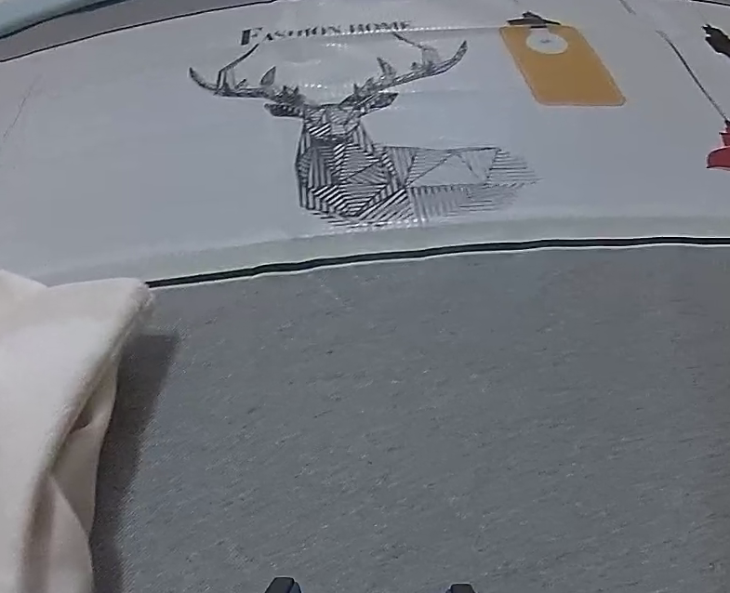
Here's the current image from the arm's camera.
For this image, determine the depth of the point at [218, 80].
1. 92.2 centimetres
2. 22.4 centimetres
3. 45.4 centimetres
3. 45.4 centimetres
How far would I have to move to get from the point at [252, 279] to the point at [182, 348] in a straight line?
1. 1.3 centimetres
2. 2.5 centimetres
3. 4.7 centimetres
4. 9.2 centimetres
3. 4.7 centimetres
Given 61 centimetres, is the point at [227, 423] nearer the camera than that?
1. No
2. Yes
2. Yes
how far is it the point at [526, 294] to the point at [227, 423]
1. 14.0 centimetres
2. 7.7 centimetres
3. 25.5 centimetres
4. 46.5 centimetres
1. 14.0 centimetres
